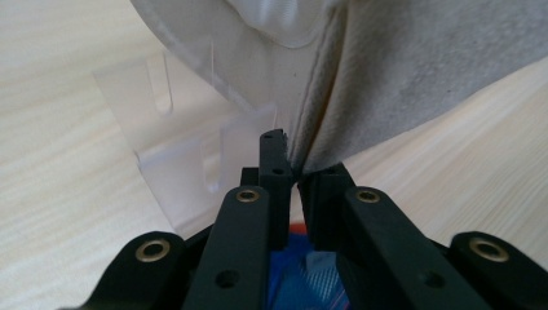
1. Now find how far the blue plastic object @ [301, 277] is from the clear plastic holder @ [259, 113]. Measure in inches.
3.4 inches
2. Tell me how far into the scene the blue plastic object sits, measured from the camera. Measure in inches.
5.7 inches
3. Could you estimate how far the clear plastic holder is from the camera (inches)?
4.9 inches
